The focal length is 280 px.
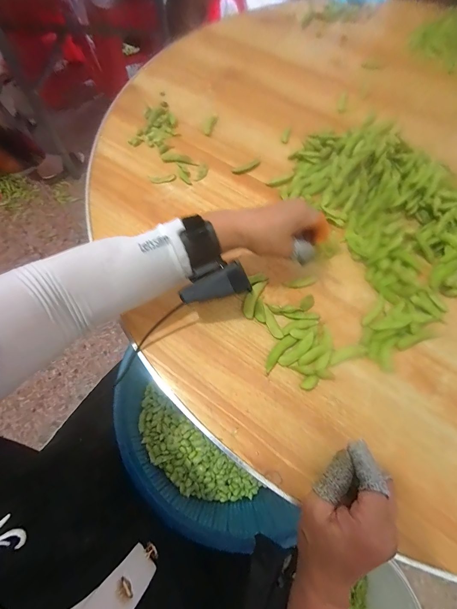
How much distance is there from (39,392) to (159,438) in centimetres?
84.0

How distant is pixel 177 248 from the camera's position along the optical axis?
281 mm

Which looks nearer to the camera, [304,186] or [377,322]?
[377,322]

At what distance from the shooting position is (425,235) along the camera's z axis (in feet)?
1.297

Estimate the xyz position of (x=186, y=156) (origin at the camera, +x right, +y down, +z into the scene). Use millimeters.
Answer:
(-71, -249, 476)

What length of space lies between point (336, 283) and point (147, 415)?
37.7cm

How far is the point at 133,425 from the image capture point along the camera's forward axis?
453 millimetres

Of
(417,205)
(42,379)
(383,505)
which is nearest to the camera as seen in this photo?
(383,505)

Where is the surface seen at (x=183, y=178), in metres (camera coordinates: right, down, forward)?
(-0.072, -0.203, 0.456)

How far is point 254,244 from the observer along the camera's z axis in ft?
0.990

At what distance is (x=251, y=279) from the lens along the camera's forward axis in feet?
1.234

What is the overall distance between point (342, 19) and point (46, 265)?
95.2 centimetres

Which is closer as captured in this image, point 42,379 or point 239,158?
point 239,158

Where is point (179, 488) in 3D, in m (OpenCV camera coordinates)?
(-0.077, 0.292, 0.451)

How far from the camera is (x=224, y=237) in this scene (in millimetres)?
293

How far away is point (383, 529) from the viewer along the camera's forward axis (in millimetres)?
219

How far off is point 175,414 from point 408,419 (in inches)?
13.81

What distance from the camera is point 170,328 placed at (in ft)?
1.153

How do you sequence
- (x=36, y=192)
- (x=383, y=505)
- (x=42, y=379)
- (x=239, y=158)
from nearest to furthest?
(x=383, y=505) → (x=239, y=158) → (x=42, y=379) → (x=36, y=192)

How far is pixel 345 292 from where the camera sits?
1.229 feet

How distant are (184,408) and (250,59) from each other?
2.409 ft

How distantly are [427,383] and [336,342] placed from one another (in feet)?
0.365

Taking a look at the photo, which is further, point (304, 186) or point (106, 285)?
point (304, 186)
